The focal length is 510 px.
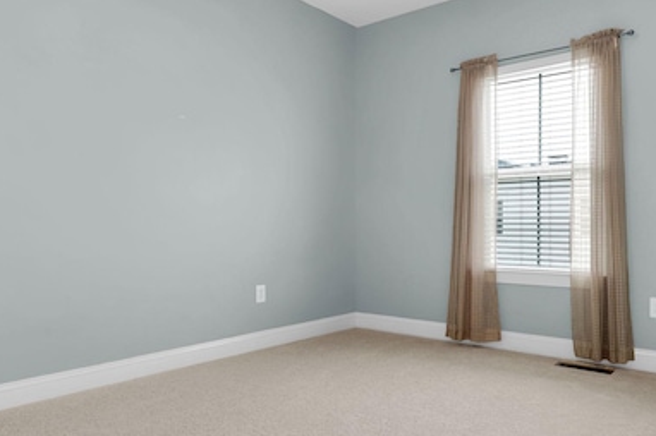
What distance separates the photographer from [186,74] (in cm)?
323

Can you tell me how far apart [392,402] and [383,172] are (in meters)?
2.26

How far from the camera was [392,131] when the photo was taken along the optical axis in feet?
14.1

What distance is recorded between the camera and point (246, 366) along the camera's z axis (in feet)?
10.3

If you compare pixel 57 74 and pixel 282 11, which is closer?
pixel 57 74

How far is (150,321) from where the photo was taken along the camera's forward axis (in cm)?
300

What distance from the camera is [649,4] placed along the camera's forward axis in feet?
10.3

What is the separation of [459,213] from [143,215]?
2175mm

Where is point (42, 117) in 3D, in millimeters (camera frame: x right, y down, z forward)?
(-1416, -497, 2565)

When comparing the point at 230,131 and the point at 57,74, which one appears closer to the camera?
the point at 57,74

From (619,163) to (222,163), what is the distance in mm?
2511

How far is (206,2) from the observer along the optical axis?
3358 mm

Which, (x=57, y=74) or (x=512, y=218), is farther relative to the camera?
(x=512, y=218)

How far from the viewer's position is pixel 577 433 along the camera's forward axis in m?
2.10

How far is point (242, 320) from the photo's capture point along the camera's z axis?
11.6 feet

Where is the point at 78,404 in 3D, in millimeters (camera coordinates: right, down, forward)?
(-1191, 890, 2448)

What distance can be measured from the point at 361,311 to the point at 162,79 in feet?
8.14

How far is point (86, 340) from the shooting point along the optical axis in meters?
2.71

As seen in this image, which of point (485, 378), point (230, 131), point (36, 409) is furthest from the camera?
point (230, 131)

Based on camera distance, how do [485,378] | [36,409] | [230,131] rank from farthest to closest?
[230,131]
[485,378]
[36,409]

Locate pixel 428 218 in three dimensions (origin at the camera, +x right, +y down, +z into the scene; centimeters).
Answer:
(80, 1, 405)

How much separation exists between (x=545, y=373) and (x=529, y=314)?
593 millimetres

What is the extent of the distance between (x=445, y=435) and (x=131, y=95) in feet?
7.91
